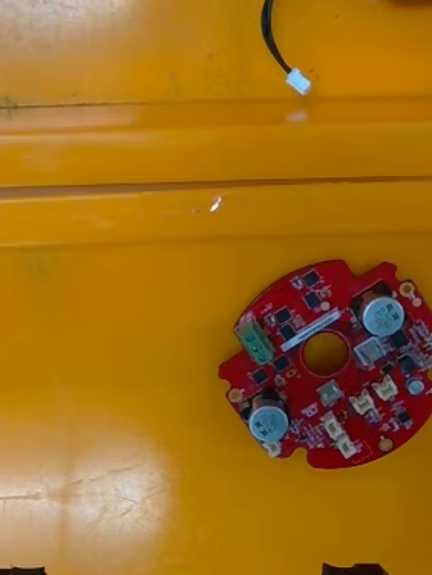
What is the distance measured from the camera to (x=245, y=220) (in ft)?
0.580

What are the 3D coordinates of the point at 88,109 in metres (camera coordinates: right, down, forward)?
(-0.048, -0.067, 0.225)

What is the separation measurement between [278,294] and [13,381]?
0.395 ft

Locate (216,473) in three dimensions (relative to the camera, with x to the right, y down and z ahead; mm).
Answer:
(0, 87, 280)

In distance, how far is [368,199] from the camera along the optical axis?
17.7 centimetres

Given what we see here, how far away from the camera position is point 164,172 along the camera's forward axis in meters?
0.171

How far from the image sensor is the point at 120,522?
0.286 meters

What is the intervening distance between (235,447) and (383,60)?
17.4 centimetres

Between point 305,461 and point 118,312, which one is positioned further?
point 305,461

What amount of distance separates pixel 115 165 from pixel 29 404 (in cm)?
13.8

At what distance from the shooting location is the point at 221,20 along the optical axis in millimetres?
218

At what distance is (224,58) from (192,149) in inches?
2.78

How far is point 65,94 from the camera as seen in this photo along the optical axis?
0.223 metres

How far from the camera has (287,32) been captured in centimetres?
22.1

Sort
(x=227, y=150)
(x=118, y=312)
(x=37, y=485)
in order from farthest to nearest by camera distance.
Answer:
(x=37, y=485) > (x=118, y=312) > (x=227, y=150)

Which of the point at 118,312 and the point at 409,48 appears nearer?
the point at 409,48

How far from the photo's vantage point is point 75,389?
0.261m

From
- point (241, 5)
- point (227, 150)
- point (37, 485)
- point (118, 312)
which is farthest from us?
point (37, 485)

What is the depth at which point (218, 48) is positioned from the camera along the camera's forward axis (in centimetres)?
22.1

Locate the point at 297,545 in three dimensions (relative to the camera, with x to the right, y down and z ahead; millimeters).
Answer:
(41, 129, 298)

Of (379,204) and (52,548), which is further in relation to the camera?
(52,548)

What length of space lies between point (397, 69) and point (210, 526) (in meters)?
0.219
